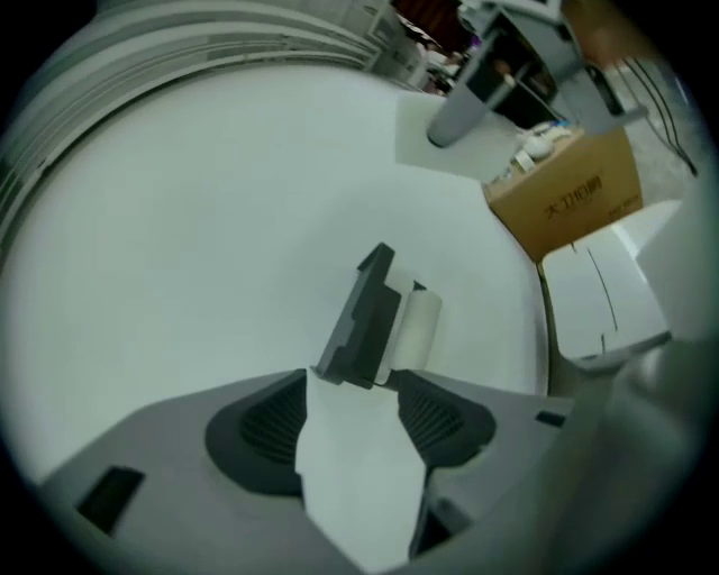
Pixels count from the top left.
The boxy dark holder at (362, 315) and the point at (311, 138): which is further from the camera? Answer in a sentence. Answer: When the boxy dark holder at (362, 315) and the point at (311, 138) are compared by camera distance, the farther is the point at (311, 138).
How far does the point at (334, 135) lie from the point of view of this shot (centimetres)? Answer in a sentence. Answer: From the viewpoint of this photo, the point at (334, 135) is 39.8 cm away.
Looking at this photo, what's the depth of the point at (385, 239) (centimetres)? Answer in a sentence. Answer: The distance between the lens and the point at (385, 239) is 32.7 cm.
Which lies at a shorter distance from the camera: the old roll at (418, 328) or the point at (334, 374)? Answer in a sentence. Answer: Measured from the camera, the closer of the old roll at (418, 328) and the point at (334, 374) is the point at (334, 374).
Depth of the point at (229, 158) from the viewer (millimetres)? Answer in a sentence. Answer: The z-distance from the camera to the point at (229, 158) is 257 mm.
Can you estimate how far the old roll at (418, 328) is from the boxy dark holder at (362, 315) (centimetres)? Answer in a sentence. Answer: The segment joining the boxy dark holder at (362, 315) and the old roll at (418, 328) has a length of 7.2 cm.
